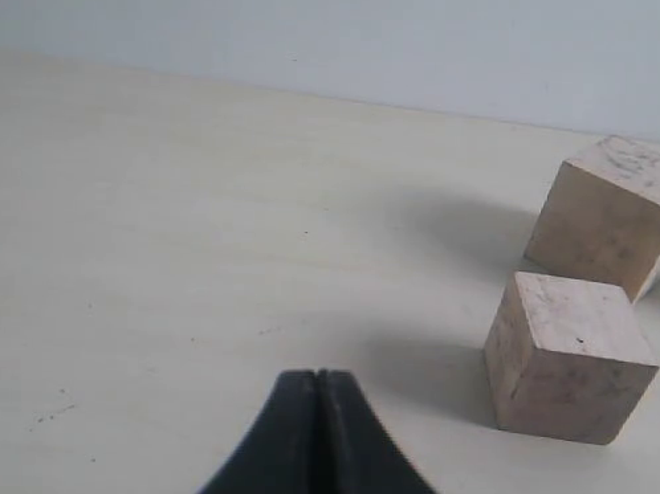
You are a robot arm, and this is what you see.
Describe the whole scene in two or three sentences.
Two worn, pale pinkish-brown blocks sit at the right side of a light-coloured surface, one behind the other, casting soft shadows to their left. The rest of the surface is mostly bare, with a few small dark marks, and a plain pale bluish-grey background runs along the top. A dark, pointed shape, probably part of the gripper, pokes in at the bottom edge.
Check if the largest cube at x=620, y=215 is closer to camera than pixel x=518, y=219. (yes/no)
Yes.
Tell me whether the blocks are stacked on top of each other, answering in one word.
No
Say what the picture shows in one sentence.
The picture shows two worn, brownish blocks on the right side of a mostly empty pale surface, with a dark gripper-like shape at the bottom edge.
